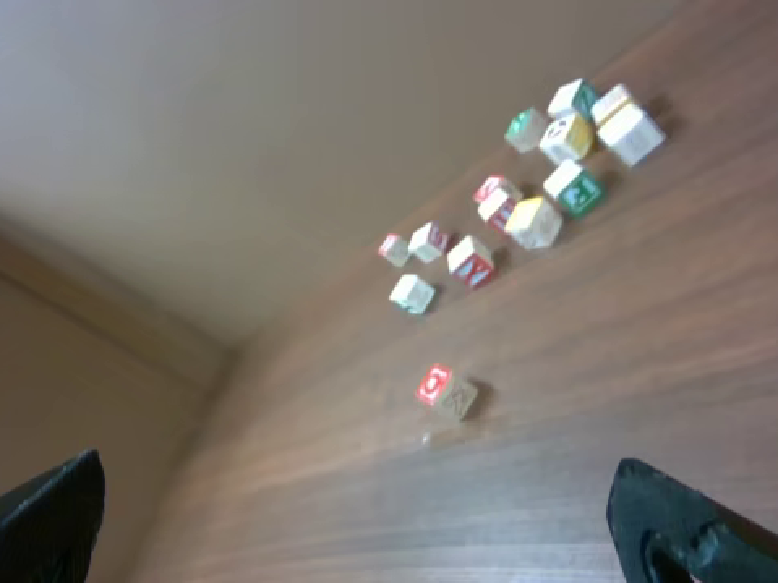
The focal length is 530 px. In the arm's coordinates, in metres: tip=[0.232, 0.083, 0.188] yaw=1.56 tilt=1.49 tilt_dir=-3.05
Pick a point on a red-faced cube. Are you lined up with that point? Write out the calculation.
Red-faced cube: pixel (470, 264)
Going straight down, the gripper lands: below the picture
Offset right in the picture ~ -0.053 m
Offset up in the picture ~ 0.361 m
Picture right, in the arm's axes = (cos(yaw), sin(yaw)) = (cos(1.56), sin(1.56)) = (0.011, 1.000)
Picture up, in the arm's axes = (-sin(yaw), cos(yaw)) = (-1.000, 0.011)
Move = offset right * picture right + offset up * picture up = -0.053 * (0.011, 1.000) + 0.361 * (-1.000, 0.011) = (-0.362, -0.049) m
New position = tip + move = (0.232, 0.083) + (-0.362, -0.049) = (-0.130, 0.034) m
Length of the move = sqrt((-0.362)**2 + (-0.049)**2) = 0.365 m
Lined up (within 0.02 m)? 0.365 >= 0.02, so no
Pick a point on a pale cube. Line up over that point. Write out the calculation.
Pale cube: pixel (535, 224)
Going straight down, the gripper lands: below the picture
Offset right in the picture ~ 0.015 m
Offset up in the picture ~ 0.333 m
Picture right, in the arm's axes = (cos(yaw), sin(yaw)) = (cos(1.56), sin(1.56)) = (0.011, 1.000)
Picture up, in the arm's axes = (-sin(yaw), cos(yaw)) = (-1.000, 0.011)
Move = offset right * picture right + offset up * picture up = 0.015 * (0.011, 1.000) + 0.333 * (-1.000, 0.011) = (-0.333, 0.019) m
New position = tip + move = (0.232, 0.083) + (-0.333, 0.019) = (-0.101, 0.102) m
Length of the move = sqrt((-0.333)**2 + 0.019**2) = 0.334 m
Lined up before moving (within 0.02 m)? 0.334 >= 0.02, so no
